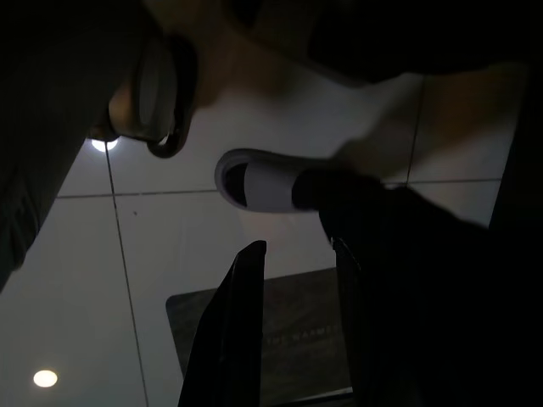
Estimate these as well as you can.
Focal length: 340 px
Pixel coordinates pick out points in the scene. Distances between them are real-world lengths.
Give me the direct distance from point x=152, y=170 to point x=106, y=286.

240 millimetres.

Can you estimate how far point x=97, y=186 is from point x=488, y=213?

759 millimetres.

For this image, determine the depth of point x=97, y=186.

563 millimetres.

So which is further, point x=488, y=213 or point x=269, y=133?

Point x=488, y=213.

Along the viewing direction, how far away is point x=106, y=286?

623 millimetres.

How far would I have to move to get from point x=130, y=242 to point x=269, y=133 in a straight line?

309 millimetres.

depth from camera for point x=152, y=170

562 millimetres.

